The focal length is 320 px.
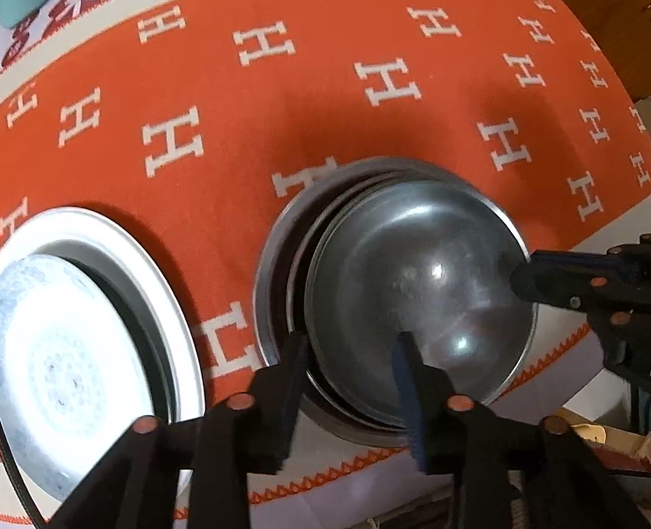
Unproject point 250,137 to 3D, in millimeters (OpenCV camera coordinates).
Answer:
(-52, -86, 206)

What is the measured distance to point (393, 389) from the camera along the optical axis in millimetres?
132

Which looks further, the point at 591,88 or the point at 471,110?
the point at 591,88

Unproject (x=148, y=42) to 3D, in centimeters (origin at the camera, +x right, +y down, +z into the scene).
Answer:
(-16.4, -19.8, 20.9)

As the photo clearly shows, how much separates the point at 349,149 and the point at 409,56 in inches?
4.57

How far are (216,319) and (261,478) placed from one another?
0.110m

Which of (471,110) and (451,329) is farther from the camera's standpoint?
(471,110)

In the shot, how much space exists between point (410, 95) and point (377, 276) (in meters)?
0.167

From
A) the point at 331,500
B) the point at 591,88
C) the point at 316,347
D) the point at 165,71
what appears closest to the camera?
the point at 316,347

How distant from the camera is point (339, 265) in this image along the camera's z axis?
0.446 feet

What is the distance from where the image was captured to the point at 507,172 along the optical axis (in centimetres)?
22.5

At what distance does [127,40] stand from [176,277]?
23.9 centimetres

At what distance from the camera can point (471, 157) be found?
0.729 ft

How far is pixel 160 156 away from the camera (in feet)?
0.649

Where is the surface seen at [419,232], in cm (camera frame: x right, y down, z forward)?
(4.2, -1.4, 14.1)

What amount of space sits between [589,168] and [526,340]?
245 mm

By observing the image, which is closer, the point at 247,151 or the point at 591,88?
the point at 247,151

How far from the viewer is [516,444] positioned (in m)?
0.062

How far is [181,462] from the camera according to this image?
0.066 metres

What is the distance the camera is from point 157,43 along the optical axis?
20.9 centimetres

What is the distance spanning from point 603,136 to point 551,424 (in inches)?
14.89

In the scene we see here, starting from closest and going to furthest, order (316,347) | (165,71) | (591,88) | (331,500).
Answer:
(316,347), (331,500), (165,71), (591,88)

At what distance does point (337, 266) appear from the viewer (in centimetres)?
13.6
